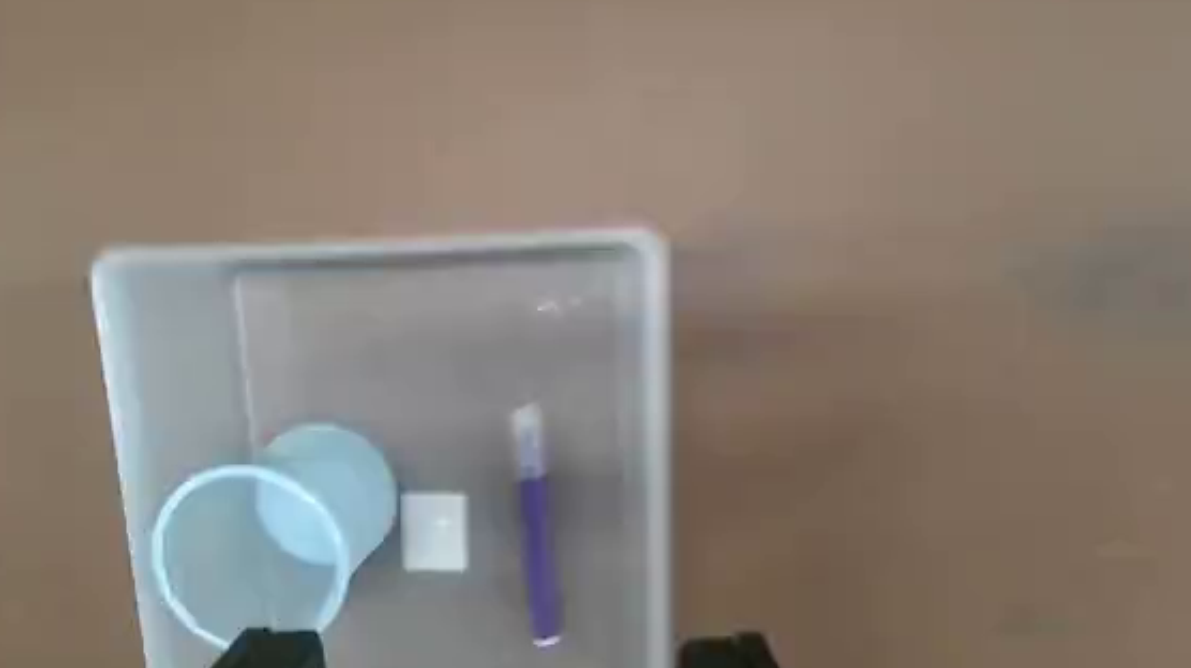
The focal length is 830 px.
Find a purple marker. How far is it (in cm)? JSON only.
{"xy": [536, 549], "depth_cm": 45.8}
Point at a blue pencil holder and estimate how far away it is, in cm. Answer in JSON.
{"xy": [255, 540], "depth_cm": 47.0}
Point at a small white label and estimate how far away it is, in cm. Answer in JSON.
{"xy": [431, 532], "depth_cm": 46.3}
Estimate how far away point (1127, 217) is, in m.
0.41
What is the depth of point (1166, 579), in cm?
44.3
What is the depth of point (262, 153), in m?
0.43
